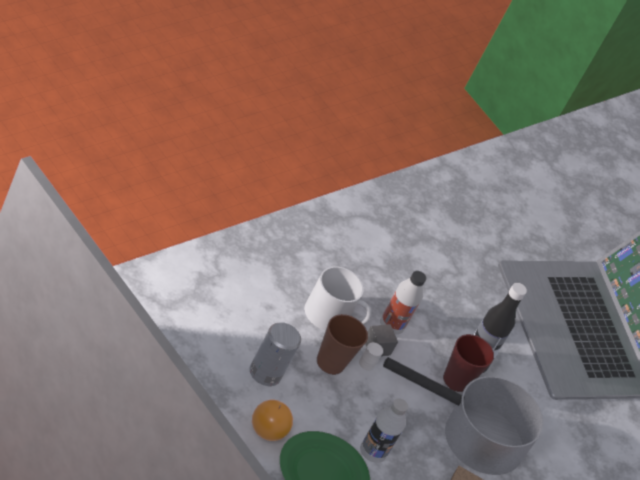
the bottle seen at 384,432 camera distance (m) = 4.99
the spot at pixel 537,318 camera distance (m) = 5.45
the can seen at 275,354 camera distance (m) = 5.02
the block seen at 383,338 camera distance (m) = 5.21
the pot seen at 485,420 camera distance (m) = 5.22
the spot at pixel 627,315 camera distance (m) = 5.52
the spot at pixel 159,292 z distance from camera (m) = 5.15
